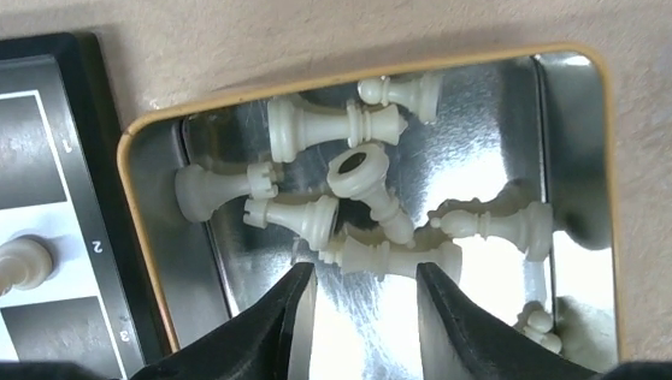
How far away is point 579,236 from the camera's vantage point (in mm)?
150

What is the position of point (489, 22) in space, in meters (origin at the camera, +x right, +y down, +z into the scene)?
(0.047, -0.052, 0.161)

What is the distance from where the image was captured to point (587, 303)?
15.5 centimetres

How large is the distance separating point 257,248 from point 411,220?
0.173 ft

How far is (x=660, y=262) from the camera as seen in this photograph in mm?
181

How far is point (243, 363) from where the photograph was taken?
76 mm

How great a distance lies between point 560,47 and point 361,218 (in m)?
0.077

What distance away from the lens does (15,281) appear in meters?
0.155

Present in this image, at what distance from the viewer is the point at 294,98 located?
0.501ft

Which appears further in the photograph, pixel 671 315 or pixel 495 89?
pixel 671 315

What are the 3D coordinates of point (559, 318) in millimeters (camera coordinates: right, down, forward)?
(80, 46, 179)

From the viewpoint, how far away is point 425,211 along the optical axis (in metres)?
0.174

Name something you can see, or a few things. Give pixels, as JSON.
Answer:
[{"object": "yellow-rimmed tin", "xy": [357, 71]}]

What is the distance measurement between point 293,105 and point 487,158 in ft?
0.214

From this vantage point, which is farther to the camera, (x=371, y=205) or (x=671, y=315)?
(x=671, y=315)

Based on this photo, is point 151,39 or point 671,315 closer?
point 151,39

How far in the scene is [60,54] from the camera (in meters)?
0.150

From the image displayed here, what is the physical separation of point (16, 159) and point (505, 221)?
0.147 meters
